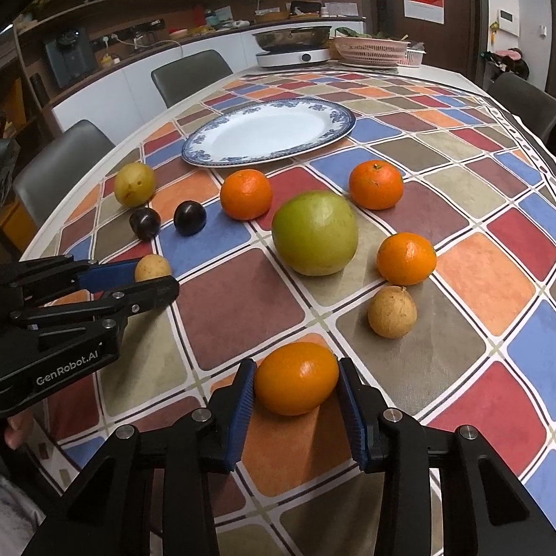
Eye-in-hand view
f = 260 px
**If objects were handed over in order from the top of the image to the bottom, which of the small brown fruit @ (393, 313) or the large green fruit @ (314, 226) would be handed over first?
(A) the large green fruit (B) the small brown fruit**
A

**If one were laid flat on top of the other, which could end up completely hidden from above, the small brown fruit @ (393, 313) or the large green fruit @ (314, 226)?
(A) the large green fruit (B) the small brown fruit**
B

**Someone mistakenly called the smaller of these two the bigger one. Which did they call bigger, the small brown fruit @ (393, 313) or the large green fruit @ (314, 226)?
(A) the large green fruit (B) the small brown fruit**
B

**Should a rope on the small brown fruit @ (393, 313) be pulled leftwards to centre it in the frame?
(A) yes (B) no**
A

